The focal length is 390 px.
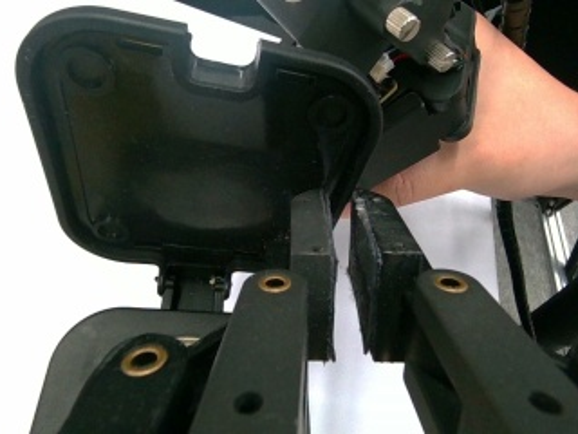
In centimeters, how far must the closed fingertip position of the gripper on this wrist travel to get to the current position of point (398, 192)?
5.7

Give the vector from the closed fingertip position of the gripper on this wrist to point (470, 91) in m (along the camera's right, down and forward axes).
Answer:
(0.048, -0.048, 0.016)

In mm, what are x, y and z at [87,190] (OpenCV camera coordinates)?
(-43, -6, 84)

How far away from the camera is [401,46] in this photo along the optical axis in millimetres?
96

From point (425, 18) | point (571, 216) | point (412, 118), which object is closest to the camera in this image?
point (425, 18)

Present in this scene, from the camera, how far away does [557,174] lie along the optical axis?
6.26 inches

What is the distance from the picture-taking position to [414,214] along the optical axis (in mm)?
272

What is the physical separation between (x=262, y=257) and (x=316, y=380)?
0.121m

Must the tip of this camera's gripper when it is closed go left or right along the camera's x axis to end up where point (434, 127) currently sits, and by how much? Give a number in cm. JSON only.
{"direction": "right", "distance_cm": 3.4}

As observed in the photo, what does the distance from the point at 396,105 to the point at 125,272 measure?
159mm

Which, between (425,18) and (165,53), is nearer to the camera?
(165,53)

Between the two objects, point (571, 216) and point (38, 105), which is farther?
point (571, 216)

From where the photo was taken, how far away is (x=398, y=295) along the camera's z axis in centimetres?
7.8

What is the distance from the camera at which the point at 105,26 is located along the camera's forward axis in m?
0.067

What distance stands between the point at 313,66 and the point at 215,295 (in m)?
0.076

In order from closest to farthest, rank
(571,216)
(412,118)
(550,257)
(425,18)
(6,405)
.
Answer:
(425,18)
(412,118)
(6,405)
(550,257)
(571,216)

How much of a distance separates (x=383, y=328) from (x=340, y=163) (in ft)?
0.114

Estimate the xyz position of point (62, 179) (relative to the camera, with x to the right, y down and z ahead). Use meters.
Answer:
(-0.046, -0.008, 0.080)

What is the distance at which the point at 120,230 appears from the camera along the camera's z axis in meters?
0.093

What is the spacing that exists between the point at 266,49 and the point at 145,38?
0.066ft

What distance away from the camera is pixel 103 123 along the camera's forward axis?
0.244 feet

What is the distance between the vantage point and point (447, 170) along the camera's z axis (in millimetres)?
151

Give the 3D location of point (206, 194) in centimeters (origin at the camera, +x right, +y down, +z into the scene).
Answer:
(-1.8, -0.5, 8.7)

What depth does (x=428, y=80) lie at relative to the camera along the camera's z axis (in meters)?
0.115

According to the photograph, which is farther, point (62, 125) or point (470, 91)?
point (470, 91)

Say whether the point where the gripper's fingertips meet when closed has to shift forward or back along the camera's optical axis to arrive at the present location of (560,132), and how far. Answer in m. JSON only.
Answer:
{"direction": "forward", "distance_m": 0.039}
